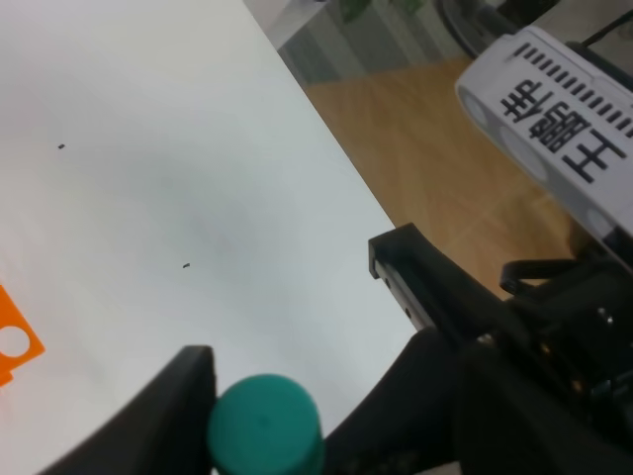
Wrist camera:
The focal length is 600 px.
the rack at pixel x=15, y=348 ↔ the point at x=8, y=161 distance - 16.4 cm
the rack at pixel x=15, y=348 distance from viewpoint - 29.2 cm
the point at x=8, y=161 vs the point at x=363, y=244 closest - The point at x=8, y=161
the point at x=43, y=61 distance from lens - 46.3 cm
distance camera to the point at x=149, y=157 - 49.2 cm
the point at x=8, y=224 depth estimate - 38.2 cm
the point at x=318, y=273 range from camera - 57.3 cm
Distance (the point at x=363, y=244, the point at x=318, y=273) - 9.2 cm
